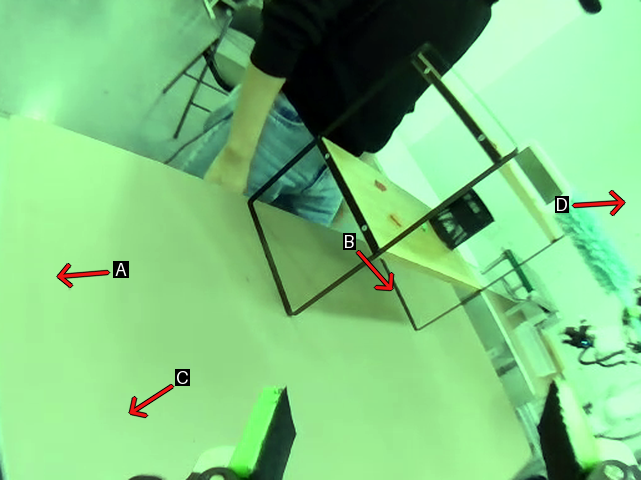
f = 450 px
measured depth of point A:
36.4 centimetres.
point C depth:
33.9 centimetres.
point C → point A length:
14.0 centimetres.
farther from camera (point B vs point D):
Point D.
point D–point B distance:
306.5 centimetres.
